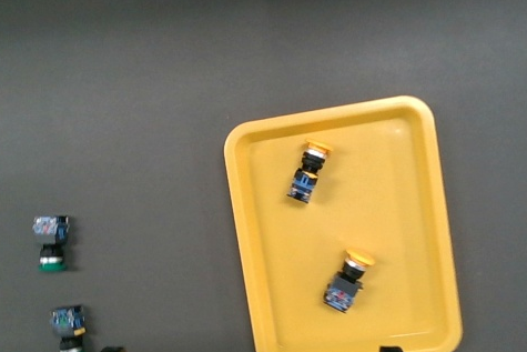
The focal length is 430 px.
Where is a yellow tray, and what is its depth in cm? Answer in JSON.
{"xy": [376, 203], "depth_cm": 56.4}
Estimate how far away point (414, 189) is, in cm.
55.6
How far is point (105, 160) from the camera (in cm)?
61.0
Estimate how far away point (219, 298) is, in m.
0.602
